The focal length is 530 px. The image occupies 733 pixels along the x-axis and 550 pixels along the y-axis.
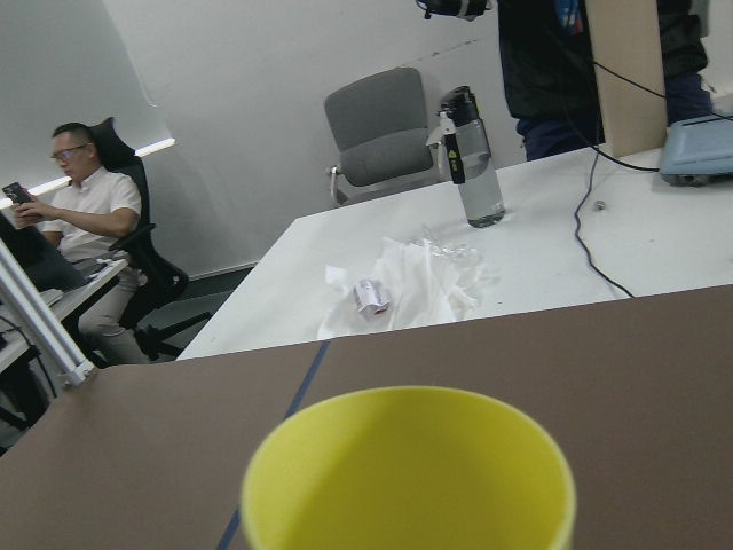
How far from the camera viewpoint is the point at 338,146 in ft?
6.197

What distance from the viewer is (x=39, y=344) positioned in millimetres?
717

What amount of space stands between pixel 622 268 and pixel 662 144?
0.390m

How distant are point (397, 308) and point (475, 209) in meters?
0.245

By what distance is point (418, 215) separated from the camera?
0.977 meters

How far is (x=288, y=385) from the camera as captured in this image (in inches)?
22.30

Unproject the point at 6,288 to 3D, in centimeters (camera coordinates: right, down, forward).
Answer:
(-46.3, 1.3, 68.2)

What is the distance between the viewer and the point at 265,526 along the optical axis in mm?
121

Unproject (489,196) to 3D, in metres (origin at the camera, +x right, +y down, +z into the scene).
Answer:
(0.195, -0.130, 0.848)

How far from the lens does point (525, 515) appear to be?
0.411 ft

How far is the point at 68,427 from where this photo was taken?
2.137 ft

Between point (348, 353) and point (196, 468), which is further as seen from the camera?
point (348, 353)

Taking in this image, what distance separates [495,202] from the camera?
0.854m

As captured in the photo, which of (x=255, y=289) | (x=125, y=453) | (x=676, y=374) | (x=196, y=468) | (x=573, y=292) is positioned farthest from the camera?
(x=255, y=289)

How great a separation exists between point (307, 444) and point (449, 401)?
3.9 centimetres

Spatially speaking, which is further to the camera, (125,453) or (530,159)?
(530,159)

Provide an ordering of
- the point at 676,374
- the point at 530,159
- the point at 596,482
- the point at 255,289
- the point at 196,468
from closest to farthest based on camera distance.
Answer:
the point at 596,482, the point at 676,374, the point at 196,468, the point at 255,289, the point at 530,159

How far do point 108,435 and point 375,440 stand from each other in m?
0.561

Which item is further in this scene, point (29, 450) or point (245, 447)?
point (29, 450)

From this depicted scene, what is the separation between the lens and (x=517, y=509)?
0.128 m

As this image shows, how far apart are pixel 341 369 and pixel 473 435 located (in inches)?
16.80

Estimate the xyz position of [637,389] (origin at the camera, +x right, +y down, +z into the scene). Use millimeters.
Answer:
(198, 81, 391)

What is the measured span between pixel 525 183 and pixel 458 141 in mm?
192
